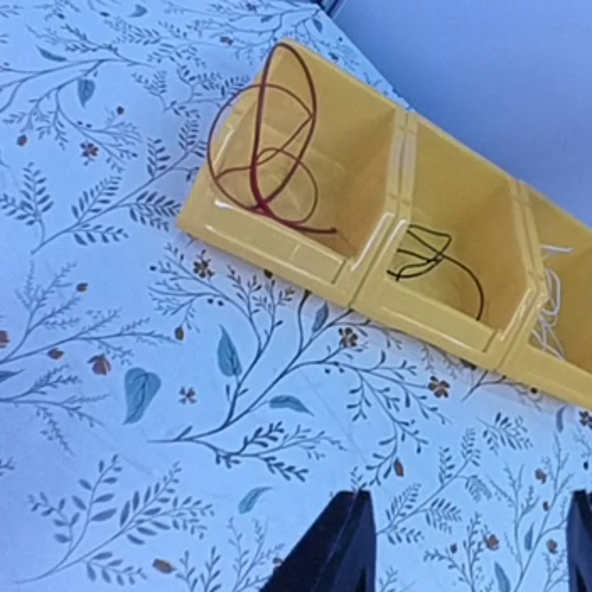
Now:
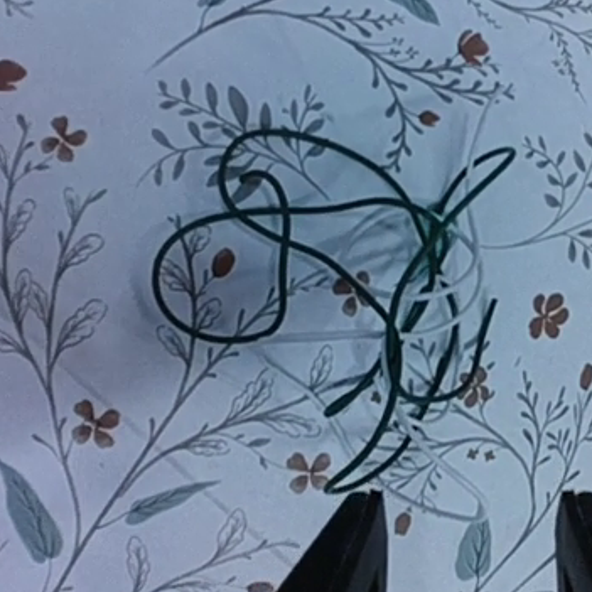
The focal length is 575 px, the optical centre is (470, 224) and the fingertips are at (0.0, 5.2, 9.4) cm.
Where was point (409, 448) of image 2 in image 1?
out of view
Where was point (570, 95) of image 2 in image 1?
[61, 454]
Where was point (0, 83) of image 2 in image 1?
out of view
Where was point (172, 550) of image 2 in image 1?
out of view
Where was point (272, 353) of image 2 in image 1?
out of view
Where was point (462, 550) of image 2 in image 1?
out of view
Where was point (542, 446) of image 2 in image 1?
out of view
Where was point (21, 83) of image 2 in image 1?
out of view
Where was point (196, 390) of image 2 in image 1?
out of view
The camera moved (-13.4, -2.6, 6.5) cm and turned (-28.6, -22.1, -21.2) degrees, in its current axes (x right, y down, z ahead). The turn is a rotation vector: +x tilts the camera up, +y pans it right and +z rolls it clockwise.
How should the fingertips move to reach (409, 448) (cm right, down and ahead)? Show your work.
Same point in image 1: out of view, so can't triangulate
Estimated depth ≈ 16.6 cm
Right of the camera ≈ -1.9 cm
Down from the camera ≈ 6.8 cm
Offset = (right, down, depth) - fingertips = (-1.9, 6.8, 16.6) - (0.0, 5.2, 9.4) = (-1.9, 1.6, 7.2) cm
Is that point where the fingertips would close? no
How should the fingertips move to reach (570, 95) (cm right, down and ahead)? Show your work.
Same point in image 1: (61, 454)
Lens distortion: too large to triangulate
Estimated depth ≈ 20.3 cm
Right of the camera ≈ 3.6 cm
Down from the camera ≈ -4.7 cm
Offset = (right, down, depth) - fingertips = (3.6, -4.7, 20.3) - (0.0, 5.2, 9.4) = (3.6, -9.9, 10.9) cm
Is that point where the fingertips would close? no
